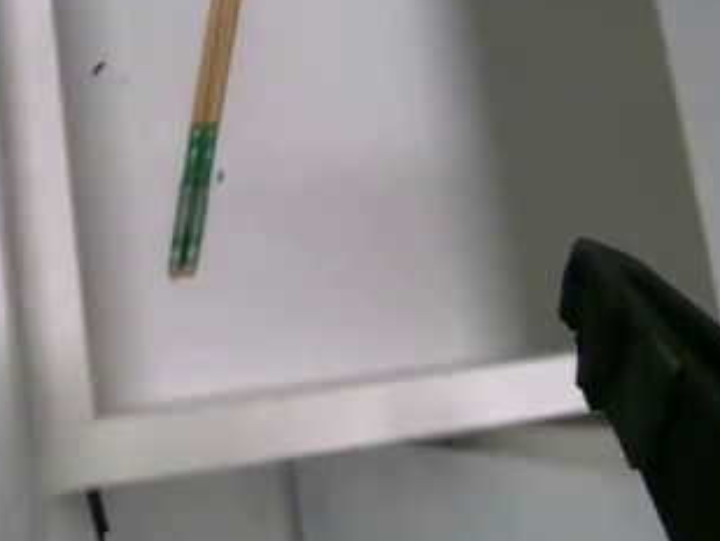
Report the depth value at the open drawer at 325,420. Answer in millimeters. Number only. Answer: 223
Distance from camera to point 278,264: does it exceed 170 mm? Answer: yes
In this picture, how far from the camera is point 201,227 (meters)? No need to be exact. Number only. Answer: 0.36
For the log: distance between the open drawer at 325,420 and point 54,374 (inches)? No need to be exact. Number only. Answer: 3
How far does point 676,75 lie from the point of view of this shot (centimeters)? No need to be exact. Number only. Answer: 24
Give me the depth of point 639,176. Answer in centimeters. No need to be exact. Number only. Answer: 45
